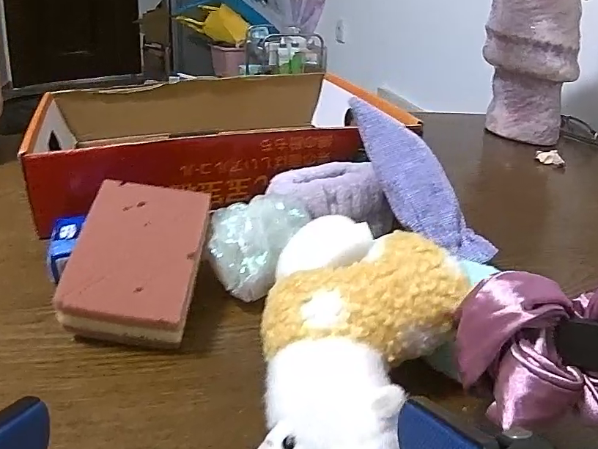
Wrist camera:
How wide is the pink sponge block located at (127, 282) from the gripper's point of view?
0.071 m
